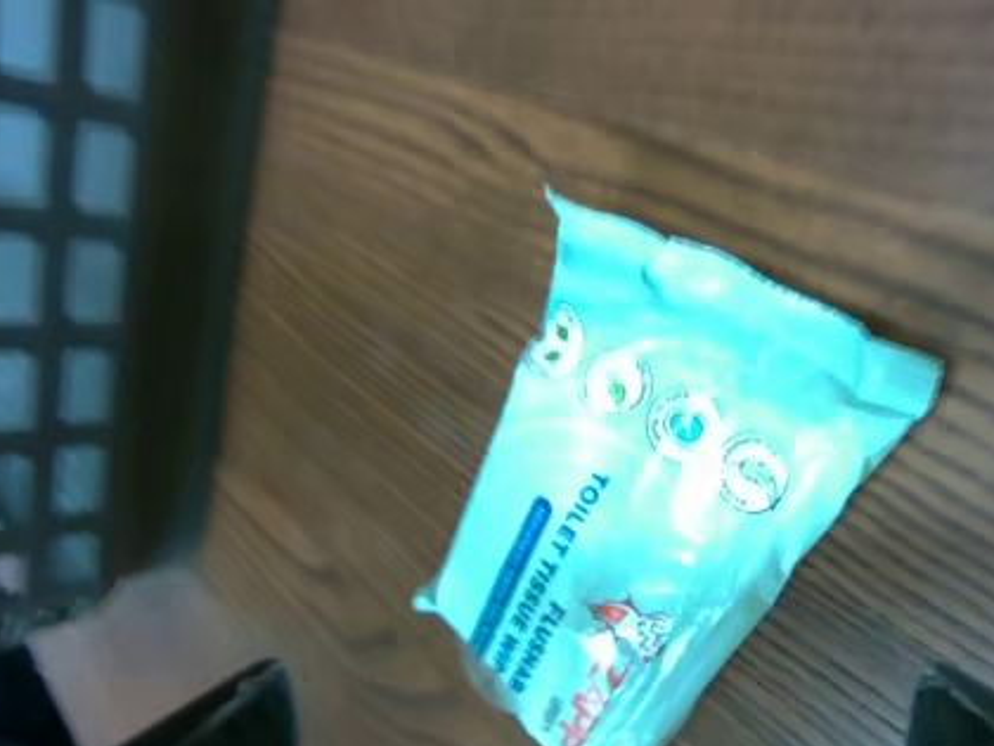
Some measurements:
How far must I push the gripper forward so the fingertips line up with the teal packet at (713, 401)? About 60 mm, forward only.
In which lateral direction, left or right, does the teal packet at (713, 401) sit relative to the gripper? Hmm, right.
